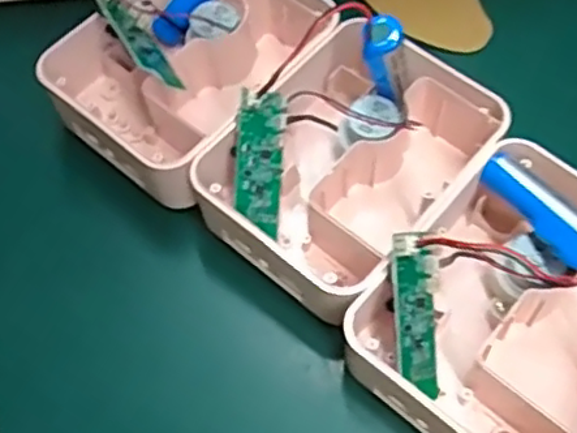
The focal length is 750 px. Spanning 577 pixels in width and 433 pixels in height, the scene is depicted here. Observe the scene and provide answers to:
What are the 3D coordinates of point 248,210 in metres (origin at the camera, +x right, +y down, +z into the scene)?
(-0.018, -0.003, 0.342)

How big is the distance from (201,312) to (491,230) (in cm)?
14.2

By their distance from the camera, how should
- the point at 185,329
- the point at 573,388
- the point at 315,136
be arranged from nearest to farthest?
the point at 573,388
the point at 185,329
the point at 315,136

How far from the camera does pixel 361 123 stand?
0.349 m

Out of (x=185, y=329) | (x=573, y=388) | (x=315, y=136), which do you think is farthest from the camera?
(x=315, y=136)

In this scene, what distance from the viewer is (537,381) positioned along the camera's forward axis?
311 mm

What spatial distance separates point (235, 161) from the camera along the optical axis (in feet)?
1.124

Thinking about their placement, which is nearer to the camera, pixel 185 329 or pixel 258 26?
pixel 185 329

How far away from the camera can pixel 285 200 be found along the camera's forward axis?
0.363 metres

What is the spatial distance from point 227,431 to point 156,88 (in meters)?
0.165

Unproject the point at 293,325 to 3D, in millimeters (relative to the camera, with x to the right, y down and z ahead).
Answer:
(2, 50, 344)

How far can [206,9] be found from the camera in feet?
1.247

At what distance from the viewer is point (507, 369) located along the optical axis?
31.3 cm

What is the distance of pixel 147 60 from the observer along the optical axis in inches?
13.77

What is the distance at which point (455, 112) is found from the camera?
363 millimetres

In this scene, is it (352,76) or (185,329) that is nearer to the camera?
(185,329)

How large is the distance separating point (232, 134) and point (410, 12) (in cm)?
13.9

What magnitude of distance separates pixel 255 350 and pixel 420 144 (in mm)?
132

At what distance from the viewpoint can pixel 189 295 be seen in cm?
35.1

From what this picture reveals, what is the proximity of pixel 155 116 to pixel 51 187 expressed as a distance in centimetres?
6.0

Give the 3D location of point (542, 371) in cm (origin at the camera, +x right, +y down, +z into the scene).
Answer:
(10.8, 6.6, 31.6)

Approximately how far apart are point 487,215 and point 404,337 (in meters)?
0.087

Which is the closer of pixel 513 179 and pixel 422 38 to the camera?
pixel 513 179
